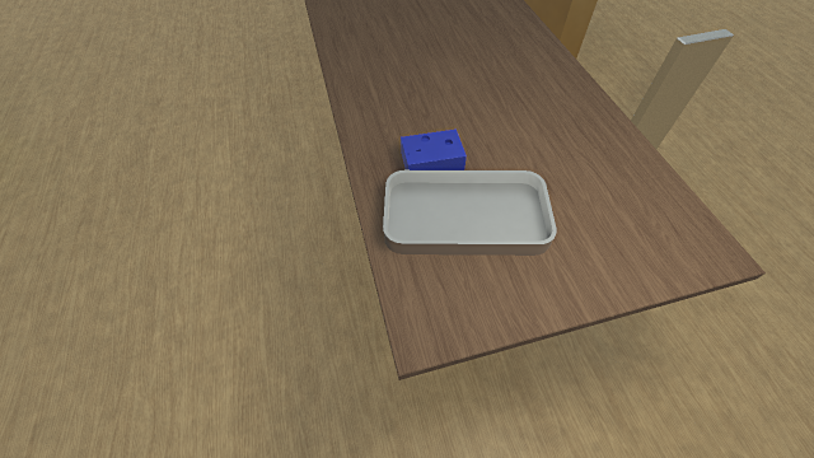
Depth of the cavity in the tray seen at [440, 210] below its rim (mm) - 34 millimetres
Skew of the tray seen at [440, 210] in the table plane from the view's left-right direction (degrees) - 1°
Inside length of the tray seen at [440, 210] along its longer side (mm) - 339 millimetres
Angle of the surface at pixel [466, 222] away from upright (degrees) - 90°
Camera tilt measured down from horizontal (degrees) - 55°
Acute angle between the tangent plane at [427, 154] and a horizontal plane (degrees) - 1°
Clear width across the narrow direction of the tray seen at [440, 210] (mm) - 183 millimetres
